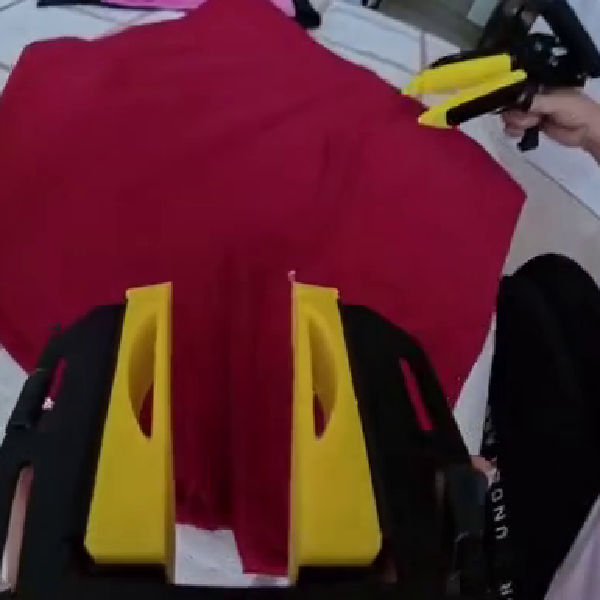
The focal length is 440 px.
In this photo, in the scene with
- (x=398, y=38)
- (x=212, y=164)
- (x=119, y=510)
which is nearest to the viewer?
(x=119, y=510)

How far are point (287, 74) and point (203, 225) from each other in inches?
10.83

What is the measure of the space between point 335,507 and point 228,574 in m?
0.167

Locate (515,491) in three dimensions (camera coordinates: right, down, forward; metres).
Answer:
(0.229, 0.193, 0.407)

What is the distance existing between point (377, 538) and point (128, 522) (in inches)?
1.61

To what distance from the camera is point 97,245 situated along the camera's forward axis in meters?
0.268

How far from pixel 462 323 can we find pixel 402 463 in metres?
0.301

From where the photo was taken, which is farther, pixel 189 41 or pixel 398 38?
pixel 398 38

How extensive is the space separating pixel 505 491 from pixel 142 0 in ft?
2.517

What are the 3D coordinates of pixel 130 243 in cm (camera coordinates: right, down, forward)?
(-11.4, -3.8, 27.8)

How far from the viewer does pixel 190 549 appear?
195 mm

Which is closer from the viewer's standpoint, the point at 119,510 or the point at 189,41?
the point at 119,510

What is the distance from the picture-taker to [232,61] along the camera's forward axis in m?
0.466

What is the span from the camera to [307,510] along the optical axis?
0.226 ft

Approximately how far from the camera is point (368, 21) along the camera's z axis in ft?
2.369

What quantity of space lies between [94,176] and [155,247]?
0.279 feet

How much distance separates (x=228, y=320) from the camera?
271 millimetres

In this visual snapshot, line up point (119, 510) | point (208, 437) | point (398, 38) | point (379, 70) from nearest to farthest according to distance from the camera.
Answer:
point (119, 510) < point (208, 437) < point (379, 70) < point (398, 38)

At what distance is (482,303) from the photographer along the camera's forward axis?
15.20 inches

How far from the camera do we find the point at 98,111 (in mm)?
348

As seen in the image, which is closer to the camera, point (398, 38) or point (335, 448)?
point (335, 448)

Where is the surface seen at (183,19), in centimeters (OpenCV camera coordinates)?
(-14.0, -37.2, 49.3)

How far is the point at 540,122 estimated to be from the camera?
423mm
